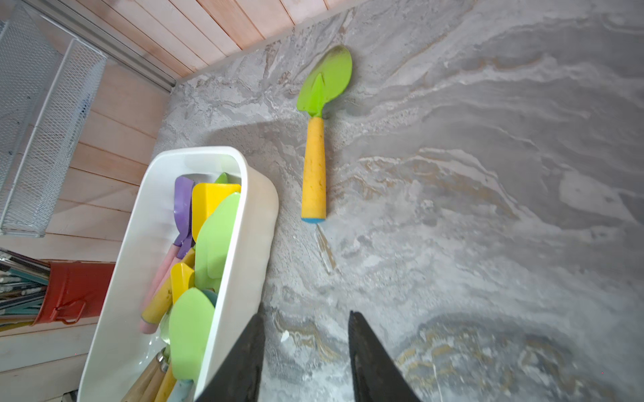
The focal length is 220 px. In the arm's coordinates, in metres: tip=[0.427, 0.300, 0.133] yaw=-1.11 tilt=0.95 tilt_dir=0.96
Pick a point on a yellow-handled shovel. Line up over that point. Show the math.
Yellow-handled shovel: at (315, 146)
Where the gripper would land: (387, 305)
Offset right in the image ~ -0.046 m
Offset up in the image ~ 0.137 m
Image right, in the arm's axes = (cos(yaw), sin(yaw)) = (cos(-1.11), sin(-1.11)) = (0.445, -0.896)
Image up, in the arm's axes = (-sin(yaw), cos(yaw)) = (0.896, 0.445)
Move = offset right * image right + offset up * image up = -0.046 * (0.445, -0.896) + 0.137 * (0.896, 0.445) = (0.102, 0.102) m
Target = tip + move = (0.427, 0.300) + (0.102, 0.102) = (0.529, 0.402) m
Distance to move = sqrt(0.102**2 + 0.102**2) = 0.144 m
Lined up to begin with (within 0.02 m)? 0.144 >= 0.02, so no
